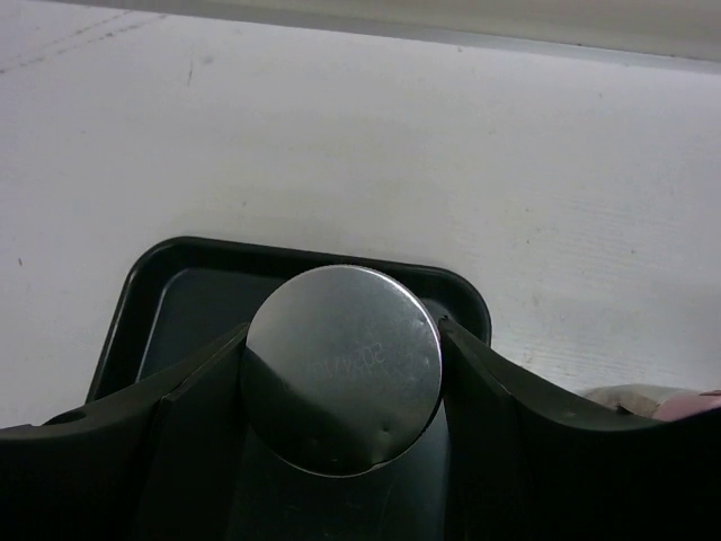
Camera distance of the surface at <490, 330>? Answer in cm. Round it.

27 centimetres

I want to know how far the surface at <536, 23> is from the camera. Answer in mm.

374 millimetres

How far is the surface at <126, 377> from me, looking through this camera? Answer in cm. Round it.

29 centimetres

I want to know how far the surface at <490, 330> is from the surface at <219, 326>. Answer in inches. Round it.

7 inches

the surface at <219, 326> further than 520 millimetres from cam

No

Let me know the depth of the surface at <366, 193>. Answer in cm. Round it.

33 centimetres

